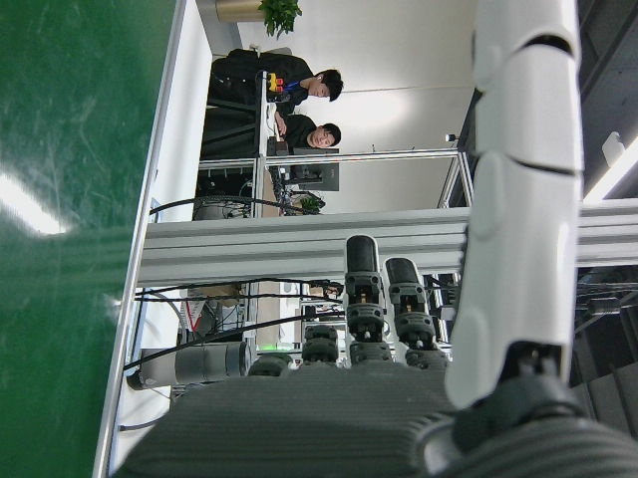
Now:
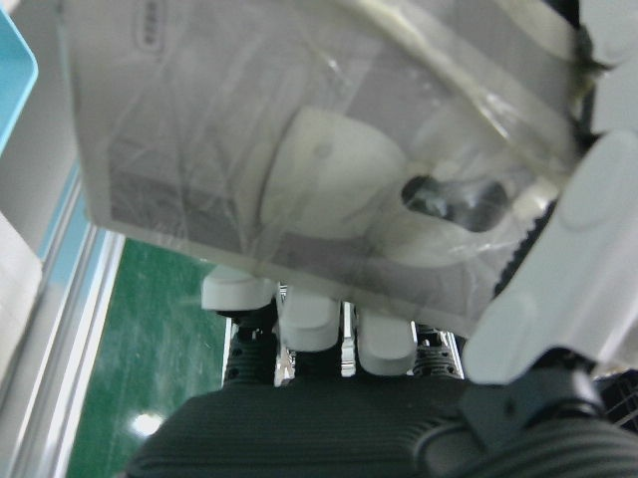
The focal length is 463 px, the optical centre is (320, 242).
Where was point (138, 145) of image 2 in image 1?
out of view
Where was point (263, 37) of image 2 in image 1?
out of view
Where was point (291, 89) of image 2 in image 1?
out of view
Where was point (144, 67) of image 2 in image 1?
out of view
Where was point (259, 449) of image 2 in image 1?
moved
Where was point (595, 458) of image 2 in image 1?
on the gripper
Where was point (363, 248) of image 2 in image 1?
out of view
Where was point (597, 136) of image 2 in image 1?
on the gripper
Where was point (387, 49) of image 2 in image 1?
out of view
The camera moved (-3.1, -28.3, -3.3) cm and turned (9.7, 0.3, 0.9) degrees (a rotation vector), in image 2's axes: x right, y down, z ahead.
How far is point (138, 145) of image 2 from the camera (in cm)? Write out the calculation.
In image 1: out of view, so can't triangulate
Estimated depth: about 15.8 cm
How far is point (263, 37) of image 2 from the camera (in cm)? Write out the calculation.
In image 1: out of view, so can't triangulate
Estimated depth: about 14.0 cm
